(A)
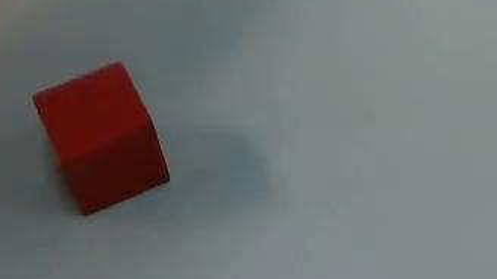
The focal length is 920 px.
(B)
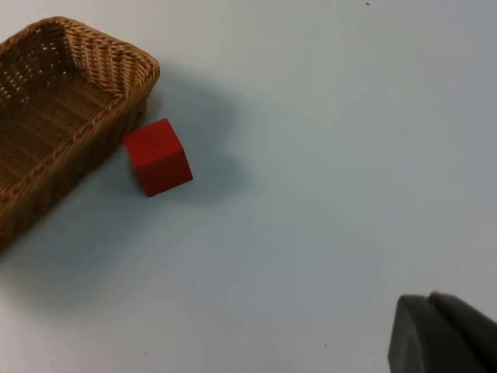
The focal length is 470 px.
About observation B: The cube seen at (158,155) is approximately 4.8 centimeters in width.
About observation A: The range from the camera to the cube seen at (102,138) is 45.0 centimeters.
